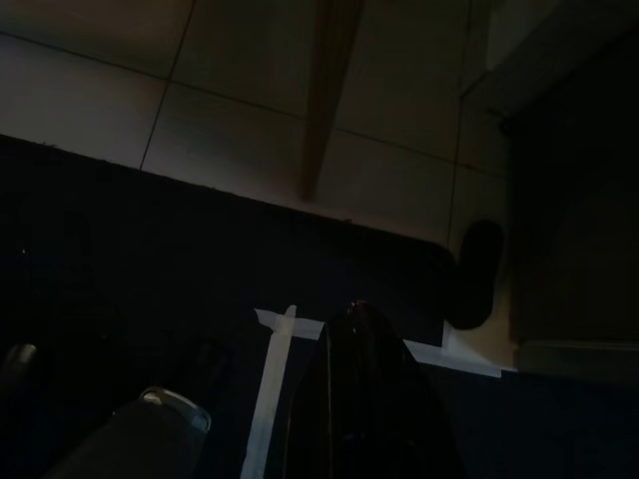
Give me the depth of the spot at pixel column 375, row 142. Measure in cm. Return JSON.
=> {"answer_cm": 78.7}
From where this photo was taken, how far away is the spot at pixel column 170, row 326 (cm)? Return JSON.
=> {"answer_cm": 64.0}
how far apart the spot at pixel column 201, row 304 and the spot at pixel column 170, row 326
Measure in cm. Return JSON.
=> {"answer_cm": 5.8}
